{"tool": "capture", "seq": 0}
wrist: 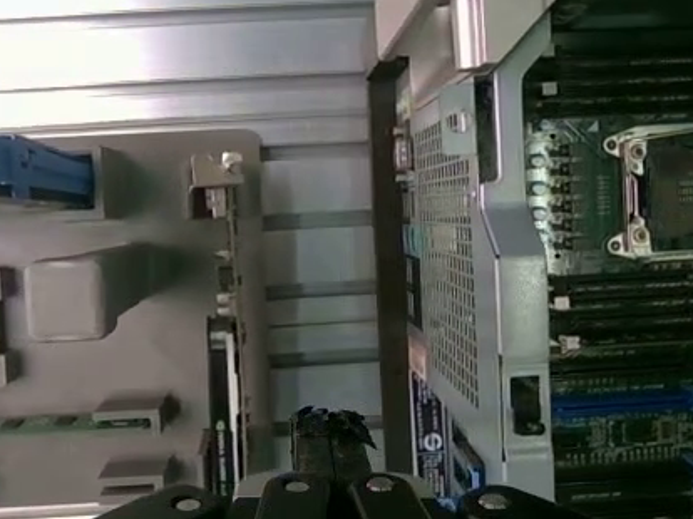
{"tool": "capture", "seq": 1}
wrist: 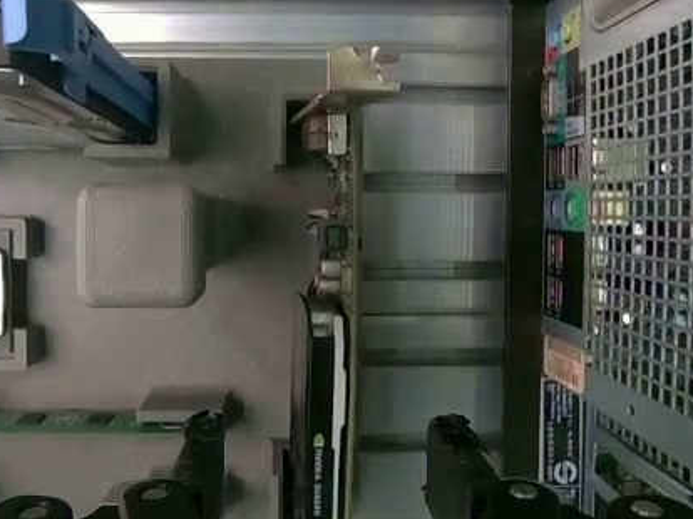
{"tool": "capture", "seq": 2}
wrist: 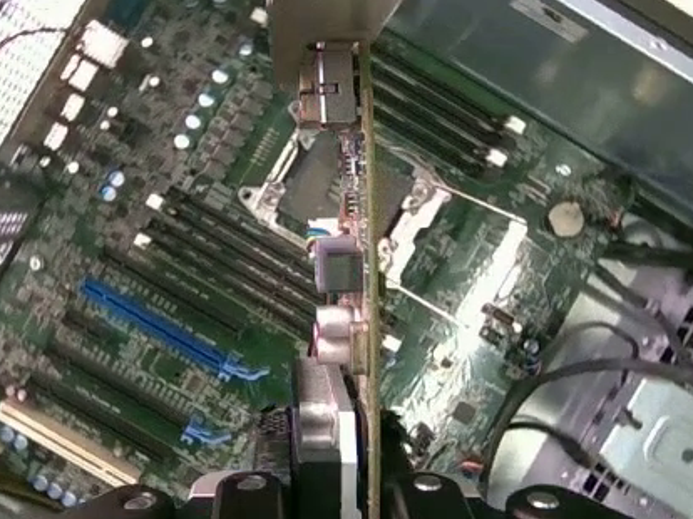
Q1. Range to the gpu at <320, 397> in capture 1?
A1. Around 8.7 in.

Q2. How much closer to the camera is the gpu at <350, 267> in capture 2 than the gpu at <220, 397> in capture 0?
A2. 6.3 in.

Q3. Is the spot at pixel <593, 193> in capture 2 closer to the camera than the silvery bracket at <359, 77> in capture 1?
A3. No.

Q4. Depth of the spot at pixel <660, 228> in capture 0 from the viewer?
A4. Around 14.8 in.

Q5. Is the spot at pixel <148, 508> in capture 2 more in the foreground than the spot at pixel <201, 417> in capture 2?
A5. Yes.

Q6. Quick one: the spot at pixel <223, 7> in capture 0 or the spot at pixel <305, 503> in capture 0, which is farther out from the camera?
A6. The spot at pixel <223, 7> in capture 0.

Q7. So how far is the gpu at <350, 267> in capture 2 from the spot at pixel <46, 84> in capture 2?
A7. Around 10.0 in.

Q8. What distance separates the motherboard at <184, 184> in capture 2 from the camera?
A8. Around 14.2 in.

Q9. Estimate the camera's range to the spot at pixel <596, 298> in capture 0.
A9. Around 14.8 in.

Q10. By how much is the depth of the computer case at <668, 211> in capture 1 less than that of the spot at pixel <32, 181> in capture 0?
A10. 1.9 in.

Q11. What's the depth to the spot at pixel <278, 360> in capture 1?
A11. Around 11.6 in.

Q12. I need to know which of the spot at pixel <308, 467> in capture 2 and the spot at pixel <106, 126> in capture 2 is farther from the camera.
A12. The spot at pixel <106, 126> in capture 2.

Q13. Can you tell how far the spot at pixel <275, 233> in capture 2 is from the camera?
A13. Around 14.4 in.

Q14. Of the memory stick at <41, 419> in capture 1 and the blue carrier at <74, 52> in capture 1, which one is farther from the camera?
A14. The memory stick.

